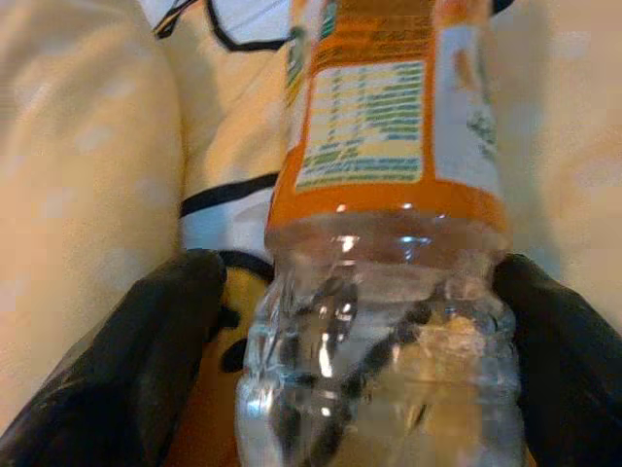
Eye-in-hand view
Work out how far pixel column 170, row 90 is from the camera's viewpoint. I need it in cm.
15 cm.

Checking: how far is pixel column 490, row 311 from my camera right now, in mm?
The depth is 73 mm.

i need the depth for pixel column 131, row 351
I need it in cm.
Somewhere near 6 cm.

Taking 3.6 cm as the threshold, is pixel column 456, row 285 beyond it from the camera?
yes

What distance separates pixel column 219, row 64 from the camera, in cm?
It's about 16 cm away.

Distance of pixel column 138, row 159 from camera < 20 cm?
yes

